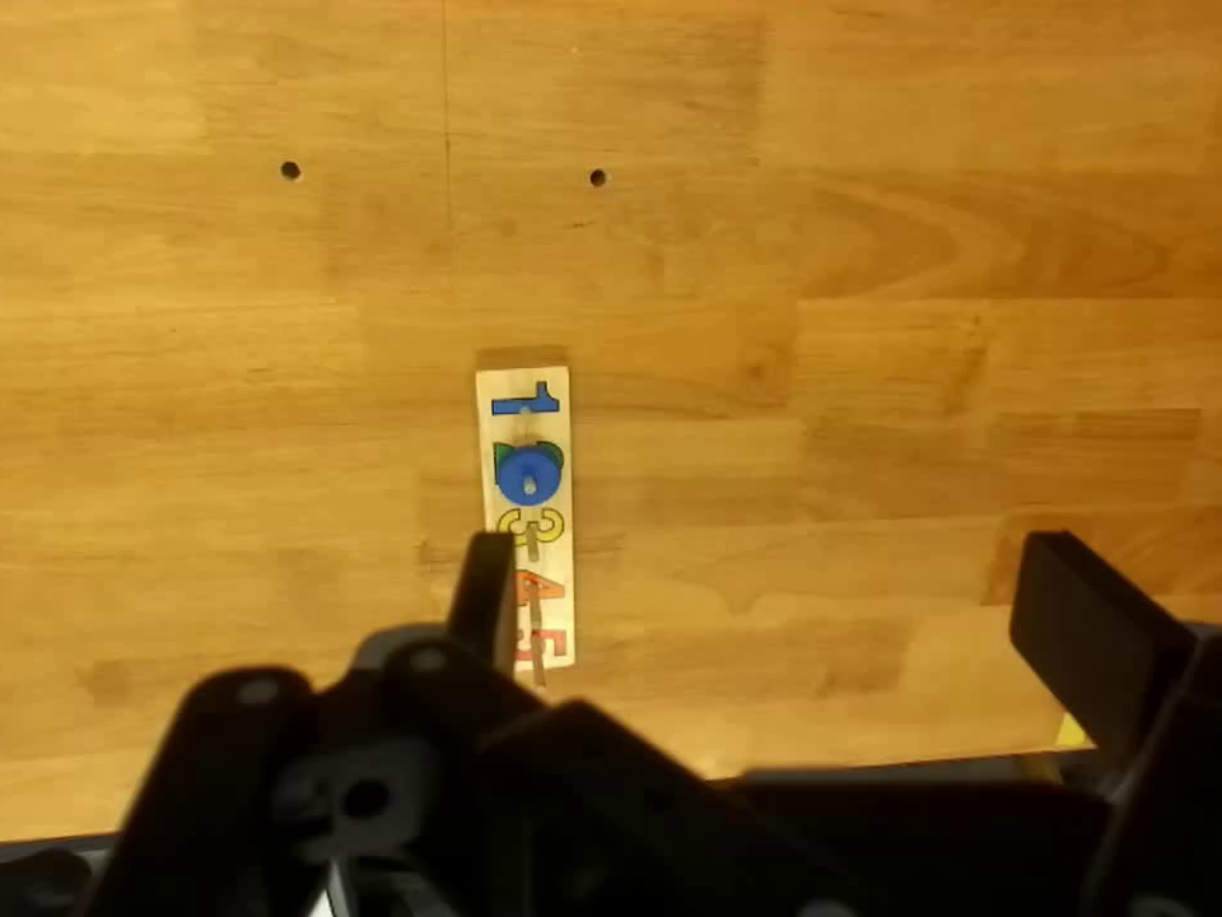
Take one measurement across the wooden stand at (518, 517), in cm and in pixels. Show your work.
Physical size: about 5.5 cm
Endpoints: (484, 518), (572, 516)
Apparent size = sqrt((572 - 484)^2 + (518 - 516)^2) = 88 px
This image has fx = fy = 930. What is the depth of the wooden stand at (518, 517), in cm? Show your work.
Distance from the camera = focal length * physical size / apparent size = 930 * 5.5 / 88 = 58.1 cm
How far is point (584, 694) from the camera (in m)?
0.658
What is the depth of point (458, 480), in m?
0.572
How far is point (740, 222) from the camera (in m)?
0.526
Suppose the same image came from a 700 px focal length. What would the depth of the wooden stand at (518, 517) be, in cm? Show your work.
Distance from the camera = focal length * physical size / apparent size = 700 * 5.5 / 88 = 43.8 cm
